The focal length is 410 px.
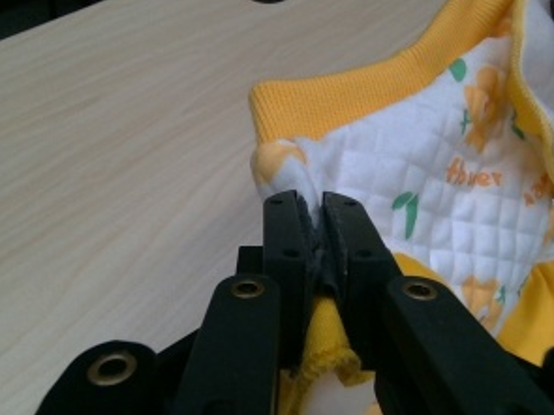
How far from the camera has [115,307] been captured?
21.7 cm

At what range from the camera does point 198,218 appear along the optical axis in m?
0.251

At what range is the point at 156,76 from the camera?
0.323 m

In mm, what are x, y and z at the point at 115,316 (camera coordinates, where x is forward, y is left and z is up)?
(215, 85, -58)

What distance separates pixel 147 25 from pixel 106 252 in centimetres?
22.7

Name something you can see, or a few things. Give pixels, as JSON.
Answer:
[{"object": "collar band", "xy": [367, 85]}]

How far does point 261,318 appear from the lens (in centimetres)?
6.3

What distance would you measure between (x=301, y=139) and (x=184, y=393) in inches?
2.85

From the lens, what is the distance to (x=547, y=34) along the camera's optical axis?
13.7 cm

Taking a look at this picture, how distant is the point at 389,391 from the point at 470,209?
90mm

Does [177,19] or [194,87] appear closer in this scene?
[194,87]

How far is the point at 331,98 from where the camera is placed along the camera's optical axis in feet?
0.380

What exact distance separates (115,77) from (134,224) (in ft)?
0.459

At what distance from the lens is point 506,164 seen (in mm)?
146

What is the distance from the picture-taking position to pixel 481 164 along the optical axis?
0.461ft

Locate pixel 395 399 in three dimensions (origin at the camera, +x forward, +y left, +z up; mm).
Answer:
(67, -20, -32)

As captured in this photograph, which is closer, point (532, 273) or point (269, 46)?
point (532, 273)

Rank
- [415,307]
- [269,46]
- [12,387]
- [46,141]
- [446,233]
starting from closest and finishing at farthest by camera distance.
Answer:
[415,307]
[446,233]
[12,387]
[46,141]
[269,46]
